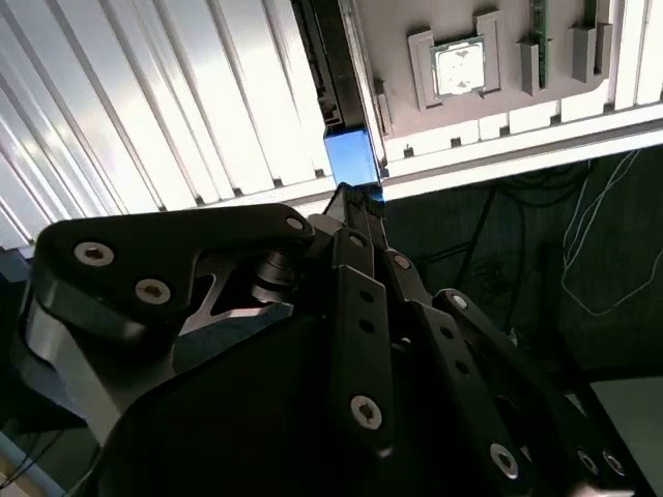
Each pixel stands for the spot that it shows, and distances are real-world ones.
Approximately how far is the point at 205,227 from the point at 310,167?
27.7cm

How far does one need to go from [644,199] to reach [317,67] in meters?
1.446

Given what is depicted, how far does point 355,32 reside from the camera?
0.560 ft

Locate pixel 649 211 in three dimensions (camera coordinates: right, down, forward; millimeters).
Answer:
(996, -109, 1264)

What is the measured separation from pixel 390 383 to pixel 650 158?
4.794 ft

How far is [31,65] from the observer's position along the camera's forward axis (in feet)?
1.087

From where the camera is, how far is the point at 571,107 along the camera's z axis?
321 mm

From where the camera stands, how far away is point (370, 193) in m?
0.199

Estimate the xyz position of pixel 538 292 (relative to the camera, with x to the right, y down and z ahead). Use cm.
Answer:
(73.6, 16.2, 143.9)

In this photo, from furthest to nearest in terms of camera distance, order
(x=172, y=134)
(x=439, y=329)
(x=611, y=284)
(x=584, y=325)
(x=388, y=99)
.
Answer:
(x=584, y=325) → (x=611, y=284) → (x=172, y=134) → (x=388, y=99) → (x=439, y=329)

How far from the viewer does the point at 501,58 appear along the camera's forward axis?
0.292 metres

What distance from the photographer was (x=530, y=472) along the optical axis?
0.221 ft

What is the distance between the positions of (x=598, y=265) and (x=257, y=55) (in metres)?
1.446

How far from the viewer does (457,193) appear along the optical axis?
1.252m

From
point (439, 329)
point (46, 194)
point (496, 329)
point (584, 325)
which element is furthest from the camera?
point (584, 325)

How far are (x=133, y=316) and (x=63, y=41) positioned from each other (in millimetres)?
355

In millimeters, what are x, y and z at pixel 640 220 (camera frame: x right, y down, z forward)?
(983, -84, 1281)

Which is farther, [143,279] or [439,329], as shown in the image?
[439,329]

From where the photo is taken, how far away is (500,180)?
1.226 meters

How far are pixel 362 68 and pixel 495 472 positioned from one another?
161 millimetres

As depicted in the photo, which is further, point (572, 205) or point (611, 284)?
point (611, 284)

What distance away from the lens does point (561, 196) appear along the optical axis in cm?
124.7

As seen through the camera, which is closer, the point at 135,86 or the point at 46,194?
the point at 135,86
